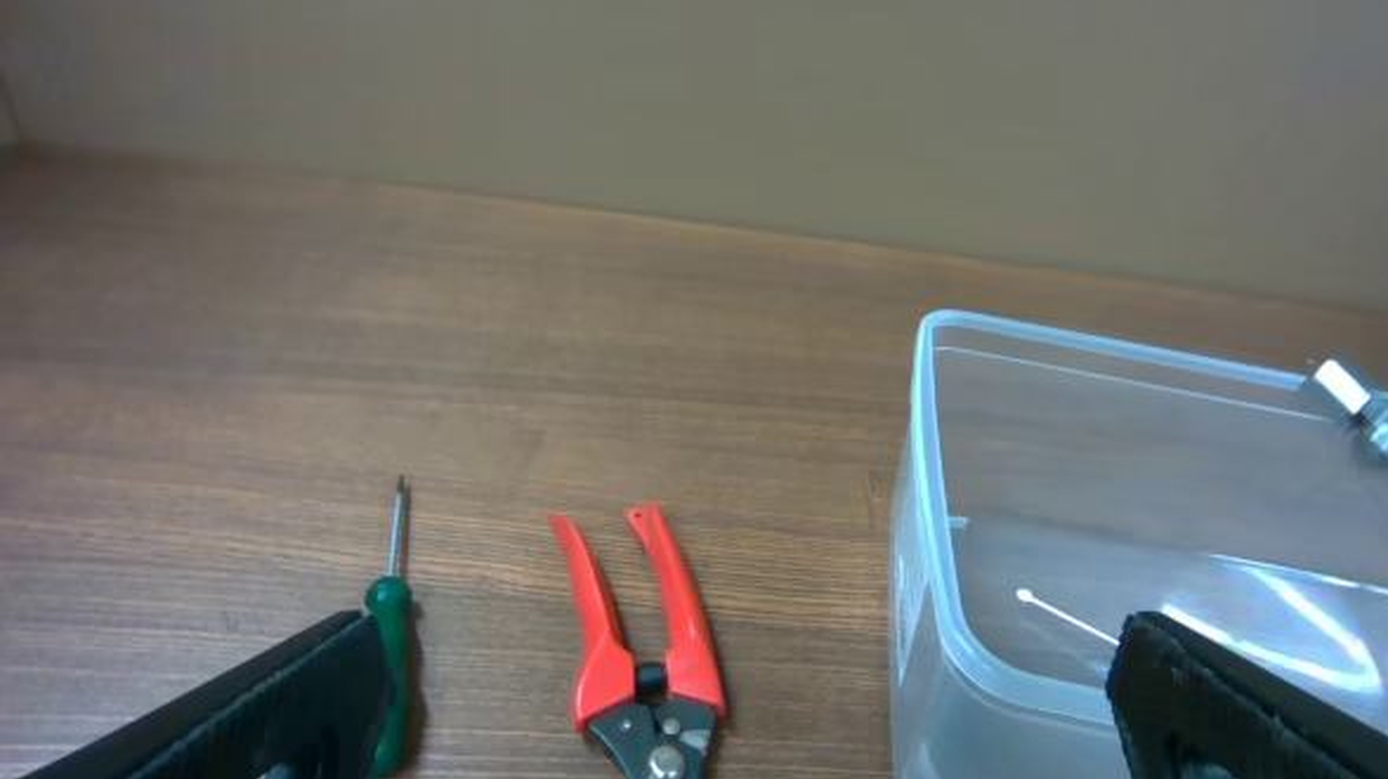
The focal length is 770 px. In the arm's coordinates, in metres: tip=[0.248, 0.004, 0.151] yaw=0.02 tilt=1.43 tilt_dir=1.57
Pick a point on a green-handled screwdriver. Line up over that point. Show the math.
Green-handled screwdriver: at (390, 600)
Spot straight below the gripper: below the image
Offset right in the image: about -0.111 m
Offset up in the image: about 0.122 m
Image right, in the arm's axes = (cos(yaw), sin(yaw)) = (cos(0.02), sin(0.02)) = (1.000, 0.020)
Image up, in the arm's axes = (-sin(yaw), cos(yaw)) = (-0.020, 1.000)
Move = offset right * image right + offset up * image up = -0.111 * (1.000, 0.020) + 0.122 * (-0.020, 1.000) = (-0.113, 0.120) m
Goal = tip + move = (0.248, 0.004) + (-0.113, 0.120) = (0.135, 0.124) m
Distance to move = sqrt((-0.113)^2 + 0.120^2) = 0.165 m
Already lined up (within 0.02 m)? 0.165 >= 0.02, so no
